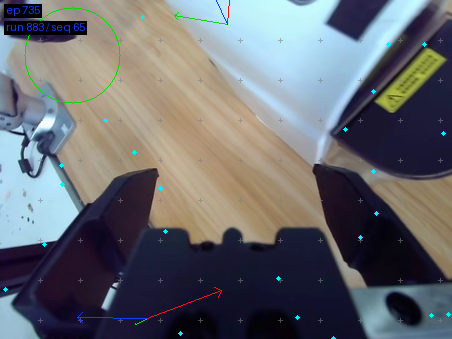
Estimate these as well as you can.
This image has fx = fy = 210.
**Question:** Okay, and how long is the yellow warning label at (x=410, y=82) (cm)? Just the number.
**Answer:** 4.6

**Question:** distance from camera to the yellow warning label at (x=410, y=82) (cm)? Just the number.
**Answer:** 12.8

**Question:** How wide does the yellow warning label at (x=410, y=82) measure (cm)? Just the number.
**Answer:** 1.4

